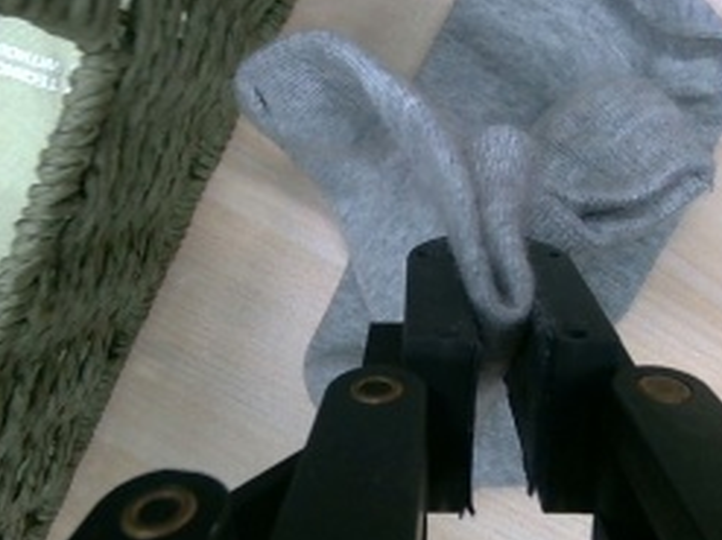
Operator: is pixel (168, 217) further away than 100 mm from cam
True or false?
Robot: true
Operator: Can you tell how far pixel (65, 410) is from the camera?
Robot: approx. 171 mm
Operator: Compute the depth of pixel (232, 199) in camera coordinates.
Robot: approx. 180 mm
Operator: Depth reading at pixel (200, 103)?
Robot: approx. 151 mm
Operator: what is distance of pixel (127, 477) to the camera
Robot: approx. 201 mm
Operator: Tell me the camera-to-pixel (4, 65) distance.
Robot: approx. 159 mm
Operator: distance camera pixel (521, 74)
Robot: approx. 158 mm
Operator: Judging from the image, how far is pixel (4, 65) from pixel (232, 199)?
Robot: approx. 61 mm
